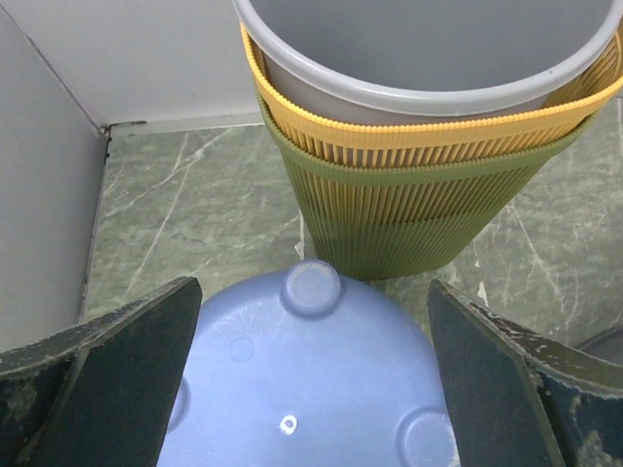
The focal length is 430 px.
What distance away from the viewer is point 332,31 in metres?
0.412

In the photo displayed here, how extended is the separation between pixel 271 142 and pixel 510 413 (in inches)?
23.44

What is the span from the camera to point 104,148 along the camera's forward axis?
65.9 cm

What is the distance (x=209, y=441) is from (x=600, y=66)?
0.337 metres

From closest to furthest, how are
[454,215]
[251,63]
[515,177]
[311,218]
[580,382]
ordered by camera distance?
[580,382], [251,63], [515,177], [454,215], [311,218]

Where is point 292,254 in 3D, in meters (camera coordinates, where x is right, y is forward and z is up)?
(-0.024, 0.568, -0.028)

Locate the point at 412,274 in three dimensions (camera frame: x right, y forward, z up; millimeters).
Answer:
(127, 537, -51)

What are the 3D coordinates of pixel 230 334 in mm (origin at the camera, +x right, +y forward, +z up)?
(-48, 259, -60)

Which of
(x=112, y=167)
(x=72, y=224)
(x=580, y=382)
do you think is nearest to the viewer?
(x=580, y=382)

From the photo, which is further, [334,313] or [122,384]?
[334,313]

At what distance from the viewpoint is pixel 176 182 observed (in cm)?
62.5

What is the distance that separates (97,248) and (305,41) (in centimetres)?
39.8

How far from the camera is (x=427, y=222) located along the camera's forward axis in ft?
1.184

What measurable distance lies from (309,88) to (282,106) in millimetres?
23

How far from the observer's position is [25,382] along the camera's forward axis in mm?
67

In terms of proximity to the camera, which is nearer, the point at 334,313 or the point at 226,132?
the point at 334,313

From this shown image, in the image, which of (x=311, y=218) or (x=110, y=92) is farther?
(x=110, y=92)

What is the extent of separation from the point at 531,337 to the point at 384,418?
0.164 meters

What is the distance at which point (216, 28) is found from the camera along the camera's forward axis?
532 millimetres

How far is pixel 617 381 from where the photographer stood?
2.43 inches

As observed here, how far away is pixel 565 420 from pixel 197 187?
0.599 meters

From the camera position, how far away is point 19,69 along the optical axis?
504 mm

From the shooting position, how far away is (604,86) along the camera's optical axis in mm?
262
